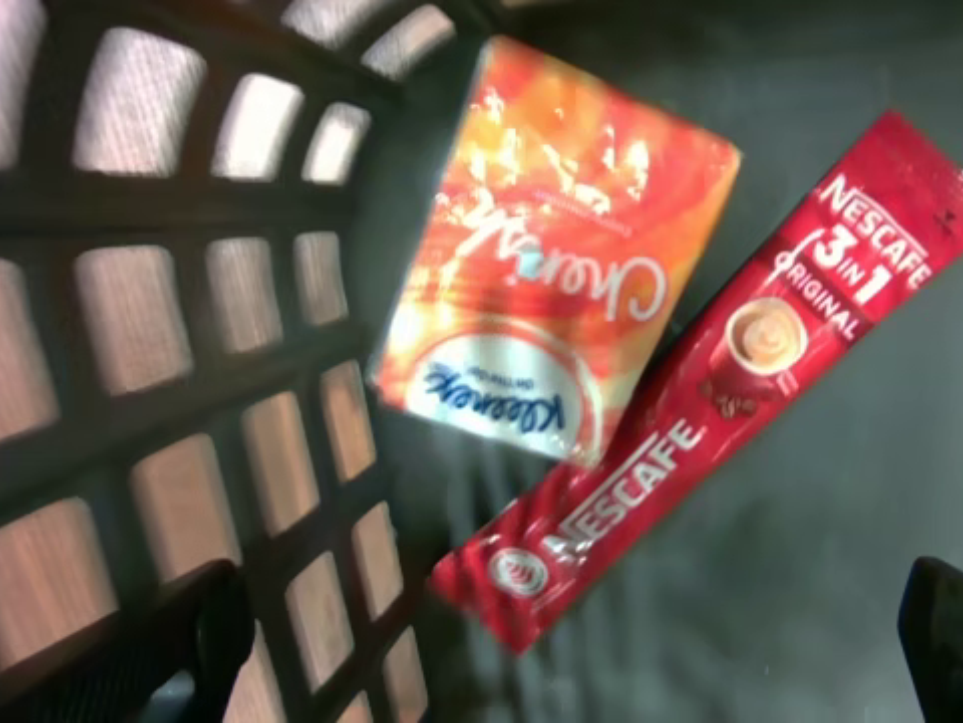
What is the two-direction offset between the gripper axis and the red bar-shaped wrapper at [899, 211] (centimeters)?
right 6.9 centimeters, then up 4.0 centimeters
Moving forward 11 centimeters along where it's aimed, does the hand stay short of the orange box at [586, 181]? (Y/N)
N
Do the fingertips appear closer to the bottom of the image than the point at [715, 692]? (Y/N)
N
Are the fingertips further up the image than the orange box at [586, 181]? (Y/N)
N
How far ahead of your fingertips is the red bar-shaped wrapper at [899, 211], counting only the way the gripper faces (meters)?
0.067 meters
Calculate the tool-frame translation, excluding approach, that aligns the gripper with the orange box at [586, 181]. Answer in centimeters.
right 0.3 centimeters, then up 4.9 centimeters
